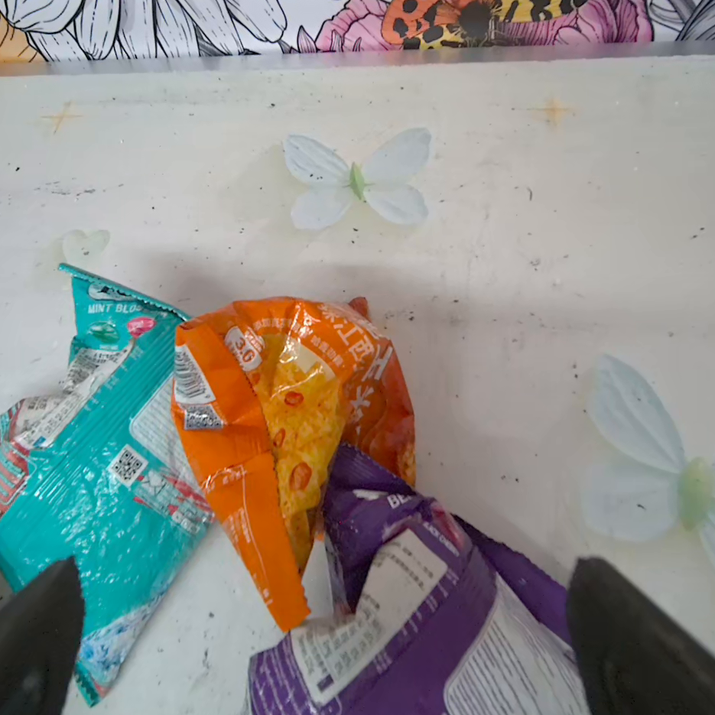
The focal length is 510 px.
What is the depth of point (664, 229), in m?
0.301
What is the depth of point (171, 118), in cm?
39.9
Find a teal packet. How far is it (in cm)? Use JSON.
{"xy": [82, 485], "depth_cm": 20.8}
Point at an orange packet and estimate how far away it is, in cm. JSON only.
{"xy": [290, 384], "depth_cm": 21.8}
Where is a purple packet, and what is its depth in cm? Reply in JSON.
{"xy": [439, 645], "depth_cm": 16.0}
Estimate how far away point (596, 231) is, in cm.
30.6
